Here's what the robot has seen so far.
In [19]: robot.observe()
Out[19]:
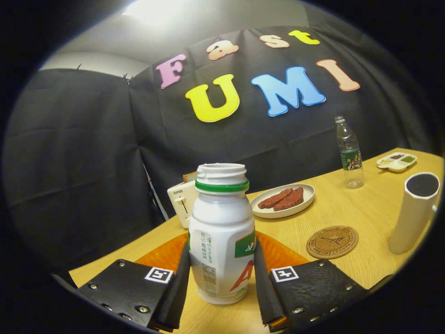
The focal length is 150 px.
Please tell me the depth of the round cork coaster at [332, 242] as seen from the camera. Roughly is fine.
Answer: 16 centimeters
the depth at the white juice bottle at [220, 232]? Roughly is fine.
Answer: 9 centimeters
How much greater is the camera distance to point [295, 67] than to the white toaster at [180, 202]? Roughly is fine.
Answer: 19 centimeters
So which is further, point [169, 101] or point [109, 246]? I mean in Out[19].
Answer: point [169, 101]
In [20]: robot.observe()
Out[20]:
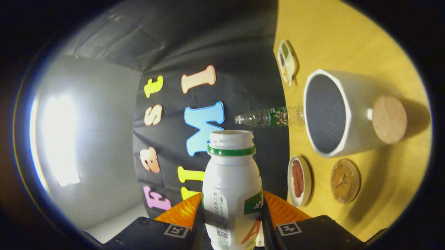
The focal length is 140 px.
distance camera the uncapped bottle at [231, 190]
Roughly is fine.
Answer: 9 centimeters
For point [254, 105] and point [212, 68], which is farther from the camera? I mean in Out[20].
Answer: point [212, 68]
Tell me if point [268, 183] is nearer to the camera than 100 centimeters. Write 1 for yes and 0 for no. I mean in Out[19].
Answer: 1
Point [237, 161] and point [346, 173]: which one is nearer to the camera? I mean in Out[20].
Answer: point [237, 161]
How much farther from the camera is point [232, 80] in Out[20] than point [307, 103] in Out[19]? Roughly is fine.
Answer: 19 centimeters
